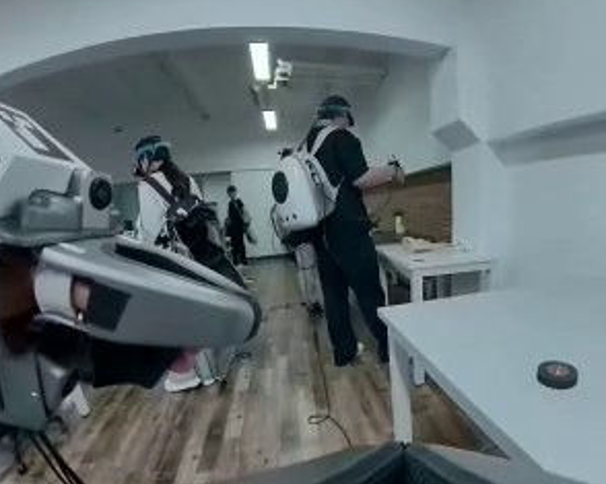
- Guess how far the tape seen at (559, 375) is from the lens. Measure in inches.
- approx. 14.1 inches
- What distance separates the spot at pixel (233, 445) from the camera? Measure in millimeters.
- approx. 1322 millimeters
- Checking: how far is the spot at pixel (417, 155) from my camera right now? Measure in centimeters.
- approx. 284.3 centimeters
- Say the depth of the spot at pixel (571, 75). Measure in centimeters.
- approx. 99.3 centimeters
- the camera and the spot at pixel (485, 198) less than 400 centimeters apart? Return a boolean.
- true
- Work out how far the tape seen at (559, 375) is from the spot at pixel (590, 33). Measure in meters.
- approx. 1.457 meters
